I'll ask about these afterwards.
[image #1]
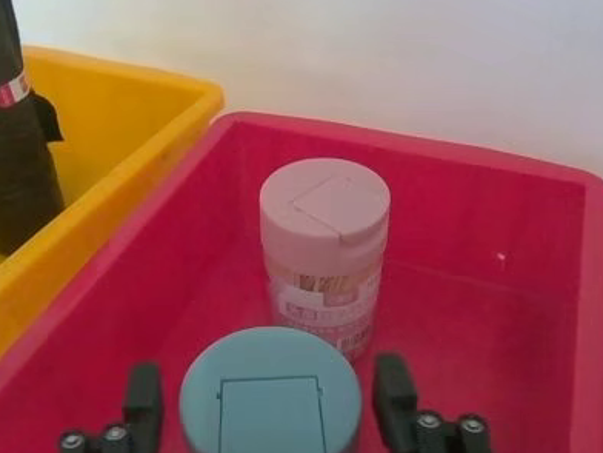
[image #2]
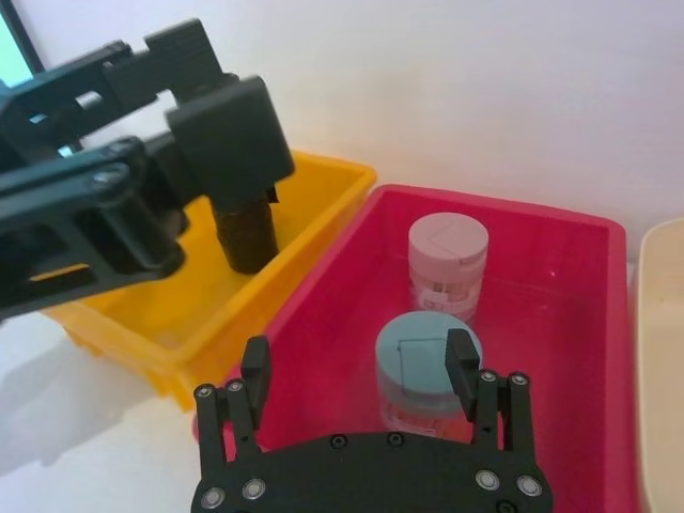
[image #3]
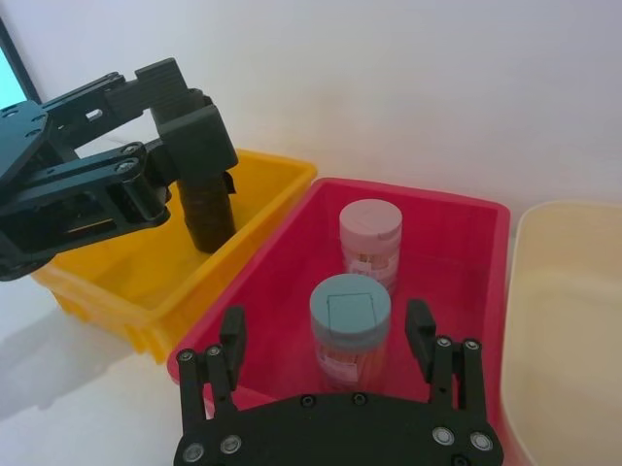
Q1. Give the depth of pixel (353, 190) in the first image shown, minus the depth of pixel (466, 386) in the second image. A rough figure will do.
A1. 82 millimetres

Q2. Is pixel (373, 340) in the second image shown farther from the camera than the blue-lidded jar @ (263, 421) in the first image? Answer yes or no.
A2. yes

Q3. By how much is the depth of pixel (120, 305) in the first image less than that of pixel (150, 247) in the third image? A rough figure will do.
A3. 195 millimetres

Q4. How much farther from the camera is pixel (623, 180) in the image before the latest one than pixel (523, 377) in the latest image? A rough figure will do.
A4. 51 millimetres

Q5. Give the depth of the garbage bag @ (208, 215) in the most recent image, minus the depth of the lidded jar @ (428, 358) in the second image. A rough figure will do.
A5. 188 millimetres

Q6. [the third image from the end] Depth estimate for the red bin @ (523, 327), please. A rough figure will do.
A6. around 286 millimetres

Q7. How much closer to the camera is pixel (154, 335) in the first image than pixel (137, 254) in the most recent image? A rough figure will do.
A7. 154 millimetres

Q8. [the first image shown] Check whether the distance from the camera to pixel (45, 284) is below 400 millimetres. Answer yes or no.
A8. yes

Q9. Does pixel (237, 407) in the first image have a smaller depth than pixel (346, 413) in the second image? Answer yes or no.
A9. yes

